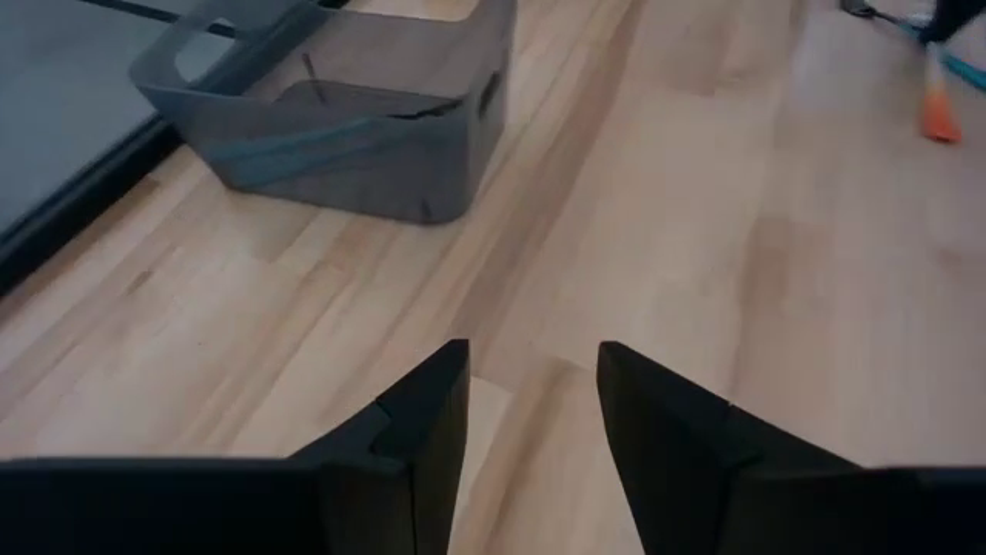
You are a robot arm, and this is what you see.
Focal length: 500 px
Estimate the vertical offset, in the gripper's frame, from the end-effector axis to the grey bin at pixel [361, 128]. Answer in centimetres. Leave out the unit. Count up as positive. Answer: 4.2
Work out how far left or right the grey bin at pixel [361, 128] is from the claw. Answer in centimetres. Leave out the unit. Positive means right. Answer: -7.8
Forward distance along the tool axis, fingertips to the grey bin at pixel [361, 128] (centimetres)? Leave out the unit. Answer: 16.4
